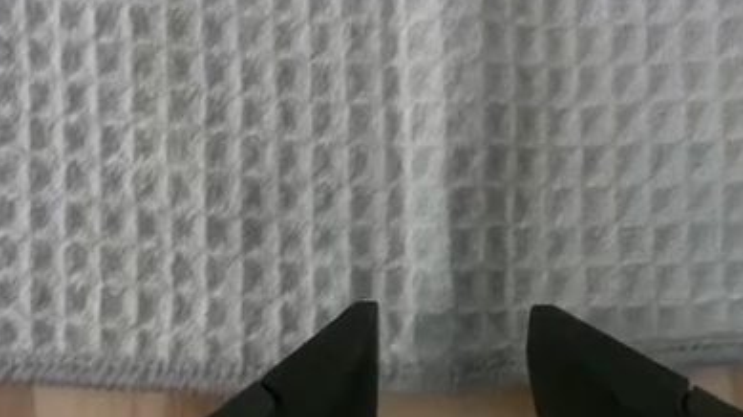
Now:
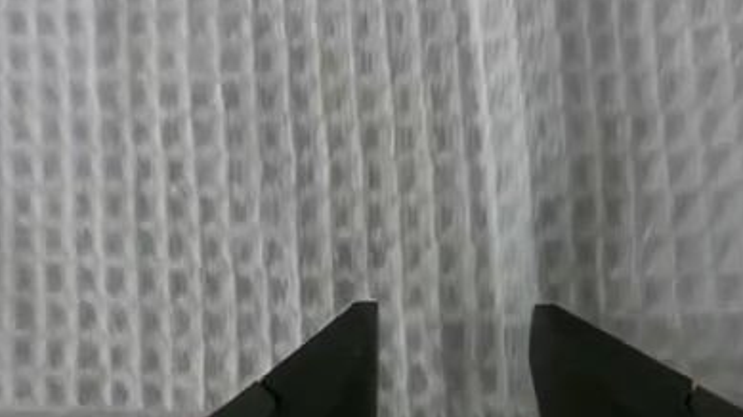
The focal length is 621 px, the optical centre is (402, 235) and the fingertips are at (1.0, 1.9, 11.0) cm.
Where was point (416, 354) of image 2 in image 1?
[324, 298]
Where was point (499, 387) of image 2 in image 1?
[404, 331]
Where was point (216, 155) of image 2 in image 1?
[122, 84]
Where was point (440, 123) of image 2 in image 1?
[358, 65]
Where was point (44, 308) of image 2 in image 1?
out of view
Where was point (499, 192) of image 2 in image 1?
[414, 138]
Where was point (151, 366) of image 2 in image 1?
[43, 303]
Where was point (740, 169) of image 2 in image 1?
[646, 127]
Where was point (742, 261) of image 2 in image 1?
[643, 215]
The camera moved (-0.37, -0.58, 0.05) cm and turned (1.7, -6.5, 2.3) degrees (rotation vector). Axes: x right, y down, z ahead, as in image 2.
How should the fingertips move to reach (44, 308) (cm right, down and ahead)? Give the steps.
In image 1: out of view, so can't triangulate
Depth: about 12.2 cm
Right of the camera = (x - centre x) * depth / focal length = (44 - 402) * 12.2 / 621 = -7.0 cm
Down from the camera = (y - centre y) * depth / focal length = (308 - 235) * 12.2 / 621 = 1.4 cm
From the fingertips = (right, down, depth) - fingertips = (-7.0, 1.4, 12.2) - (1.0, 1.9, 11.0) = (-8.0, -0.5, 1.2) cm
Between the fingers? no
